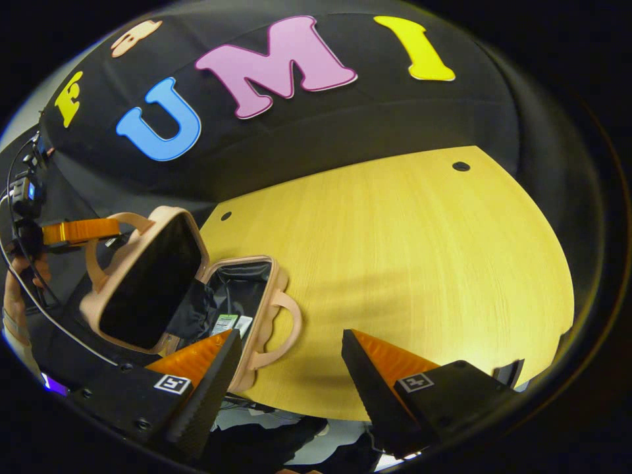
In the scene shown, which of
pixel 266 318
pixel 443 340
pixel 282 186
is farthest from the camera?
pixel 282 186

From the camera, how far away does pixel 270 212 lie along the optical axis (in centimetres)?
68.3

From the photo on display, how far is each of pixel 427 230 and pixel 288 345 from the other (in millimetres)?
377

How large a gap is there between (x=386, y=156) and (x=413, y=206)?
27.3 centimetres

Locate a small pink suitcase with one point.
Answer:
(172, 289)

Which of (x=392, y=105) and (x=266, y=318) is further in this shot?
(x=392, y=105)

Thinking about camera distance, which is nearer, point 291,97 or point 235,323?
point 235,323

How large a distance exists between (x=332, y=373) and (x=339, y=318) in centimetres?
11.7

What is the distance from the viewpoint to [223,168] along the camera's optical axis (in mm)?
660

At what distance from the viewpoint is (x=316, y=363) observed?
29.8 centimetres

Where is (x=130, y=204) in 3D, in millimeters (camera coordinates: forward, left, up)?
(621, 782, 171)

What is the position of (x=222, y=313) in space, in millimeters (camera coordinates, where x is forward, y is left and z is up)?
(431, 217, -206)

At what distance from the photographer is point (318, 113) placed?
19.48 inches

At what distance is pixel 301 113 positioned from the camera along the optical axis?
0.493 meters

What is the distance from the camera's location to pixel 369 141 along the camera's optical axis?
58.5 centimetres

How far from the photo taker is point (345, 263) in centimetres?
44.0

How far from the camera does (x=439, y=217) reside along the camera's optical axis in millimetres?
420

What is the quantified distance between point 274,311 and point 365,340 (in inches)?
11.12
